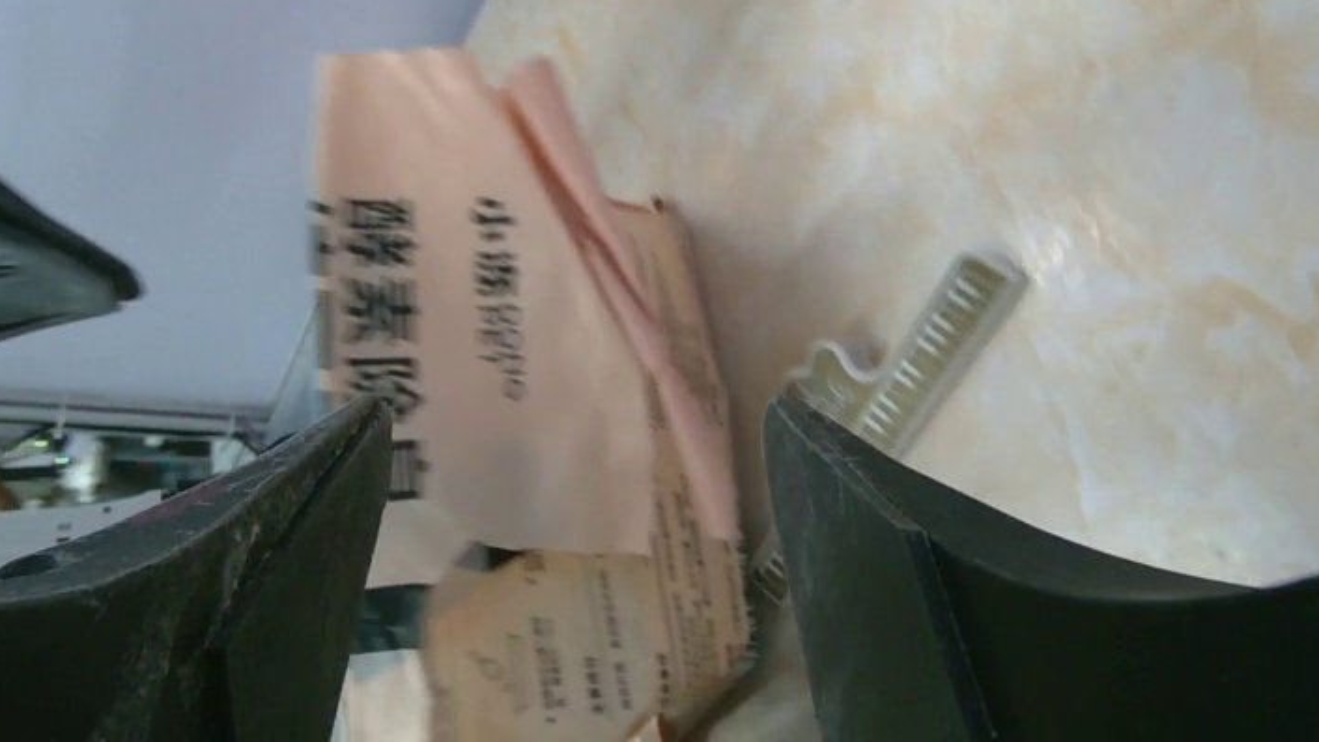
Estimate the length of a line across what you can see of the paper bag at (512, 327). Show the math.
Physical size ≈ 16.3 cm
Edge pixels: (475, 63), (544, 548)
Size in the image = √((544 - 475)² + (548 - 63)²) = 490 px
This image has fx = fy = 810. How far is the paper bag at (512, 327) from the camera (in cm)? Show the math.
Distance = focal length × physical size / size in the image = 810 × 16.3 / 490 = 26.9 cm
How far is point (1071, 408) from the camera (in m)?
0.233
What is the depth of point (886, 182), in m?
0.298
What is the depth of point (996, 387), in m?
0.253
